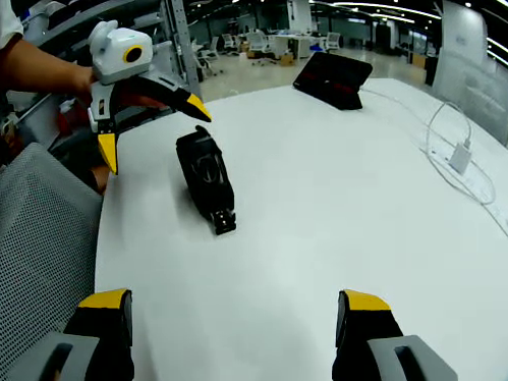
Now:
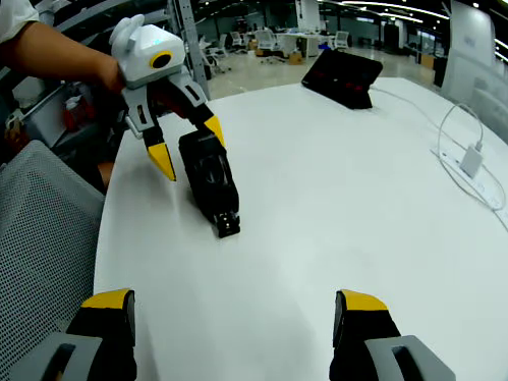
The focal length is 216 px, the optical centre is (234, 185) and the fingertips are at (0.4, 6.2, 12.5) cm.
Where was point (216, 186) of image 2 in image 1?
[212, 185]
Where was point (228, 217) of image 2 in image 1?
[224, 214]
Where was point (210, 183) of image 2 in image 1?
[207, 182]
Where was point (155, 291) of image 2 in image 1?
[152, 291]
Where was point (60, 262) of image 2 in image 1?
[61, 262]
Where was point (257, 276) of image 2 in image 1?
[253, 272]
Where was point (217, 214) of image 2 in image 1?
[213, 212]
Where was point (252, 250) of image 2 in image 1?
[248, 247]
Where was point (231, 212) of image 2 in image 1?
[227, 210]
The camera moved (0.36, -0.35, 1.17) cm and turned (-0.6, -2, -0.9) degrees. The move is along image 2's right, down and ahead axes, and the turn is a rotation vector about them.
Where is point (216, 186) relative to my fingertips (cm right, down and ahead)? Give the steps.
In image 1: (212, 185)
Lens distortion: small
Corrected for the turn = (212, 185) rotated by (0.6, 2, 0.9) degrees = (220, 182)
Parallax in x = 220 - 216 = 4 px, too small to triangulate
Depth by eye ≈ 21.1 cm
Right of the camera = (x - centre x) × depth / focal length = (216 - 234) × 21.1 / 216 = -1.8 cm
Down from the camera = (y - centre y) × depth / focal length = (186 - 185) × 21.1 / 216 = 0.1 cm
From the fingertips = (right, down, depth) - fingertips = (-1.8, 0.1, 21.1) - (0.4, 6.2, 12.5) = (-2.2, -6.1, 8.6) cm
Between the fingers? no
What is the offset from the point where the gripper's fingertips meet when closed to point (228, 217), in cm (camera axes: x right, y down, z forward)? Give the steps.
In image 1: (224, 214)
Lens distortion: small
Corrected for the turn = (224, 214) rotated by (0.6, 2, 0.9) degrees = (231, 212)
Parallax in y = 212 - 217 = -5 px, too small to triangulate
Depth by eye ≈ 22.2 cm
Right of the camera = (x - centre x) × depth / focal length = (228 - 234) × 22.2 / 216 = -0.6 cm
Down from the camera = (y - centre y) × depth / focal length = (217 - 185) × 22.2 / 216 = 3.3 cm
From the fingertips = (right, down, depth) - fingertips = (-0.6, 3.3, 22.2) - (0.4, 6.2, 12.5) = (-1.0, -2.9, 9.7) cm
Between the fingers? no
